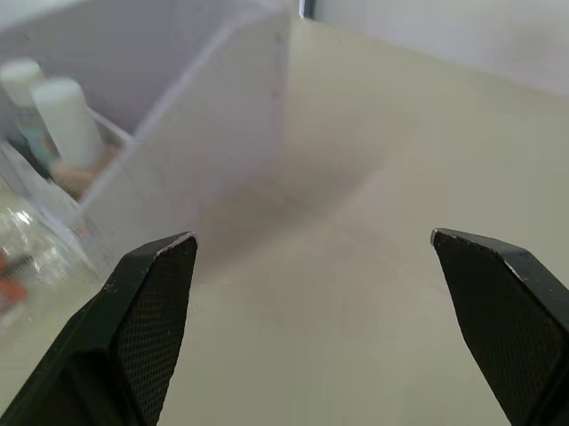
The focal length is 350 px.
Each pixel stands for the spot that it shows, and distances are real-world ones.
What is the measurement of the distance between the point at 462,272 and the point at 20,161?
263 mm

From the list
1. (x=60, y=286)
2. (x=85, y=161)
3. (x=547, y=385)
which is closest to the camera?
(x=547, y=385)

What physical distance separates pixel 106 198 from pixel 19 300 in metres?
0.106

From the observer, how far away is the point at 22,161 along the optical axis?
0.225m

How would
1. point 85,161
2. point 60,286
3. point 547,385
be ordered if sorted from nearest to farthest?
point 547,385 < point 85,161 < point 60,286

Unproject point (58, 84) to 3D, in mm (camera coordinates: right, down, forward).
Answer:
(-119, -65, 179)

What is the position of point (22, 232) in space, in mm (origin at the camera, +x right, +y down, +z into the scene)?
(-203, 18, 264)

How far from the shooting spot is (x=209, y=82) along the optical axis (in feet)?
0.682

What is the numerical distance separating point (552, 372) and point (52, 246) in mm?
297

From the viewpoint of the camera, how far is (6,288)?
0.227 meters

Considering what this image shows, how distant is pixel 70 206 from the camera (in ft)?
0.656

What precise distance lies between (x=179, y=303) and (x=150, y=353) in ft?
0.060

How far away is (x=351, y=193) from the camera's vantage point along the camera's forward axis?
0.314m

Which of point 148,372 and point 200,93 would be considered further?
point 200,93

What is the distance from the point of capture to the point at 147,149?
19.6 centimetres

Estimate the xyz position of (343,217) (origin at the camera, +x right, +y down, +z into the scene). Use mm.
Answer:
(48, 8, 294)

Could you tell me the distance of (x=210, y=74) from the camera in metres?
0.205

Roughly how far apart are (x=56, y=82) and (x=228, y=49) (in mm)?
94

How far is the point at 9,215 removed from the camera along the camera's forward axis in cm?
27.4

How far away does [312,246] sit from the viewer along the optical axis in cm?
27.1

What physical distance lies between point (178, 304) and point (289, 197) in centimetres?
22.7

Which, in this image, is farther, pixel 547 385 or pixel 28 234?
pixel 28 234

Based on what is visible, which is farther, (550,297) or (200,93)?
(200,93)
